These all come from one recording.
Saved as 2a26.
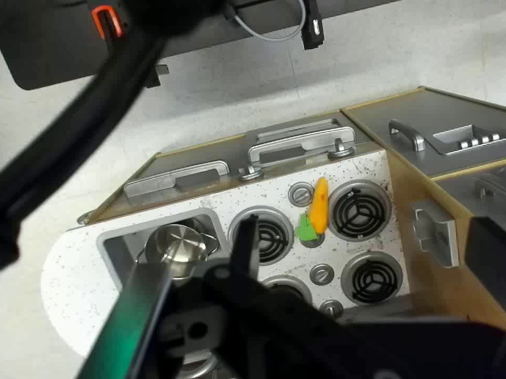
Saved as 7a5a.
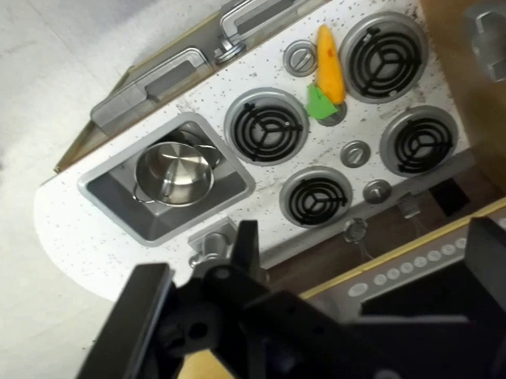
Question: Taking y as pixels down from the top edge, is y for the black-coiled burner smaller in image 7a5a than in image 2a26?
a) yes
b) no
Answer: a

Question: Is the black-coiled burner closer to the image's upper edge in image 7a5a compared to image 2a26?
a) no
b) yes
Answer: b

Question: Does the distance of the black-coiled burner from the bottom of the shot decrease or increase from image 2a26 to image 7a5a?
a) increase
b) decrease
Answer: a

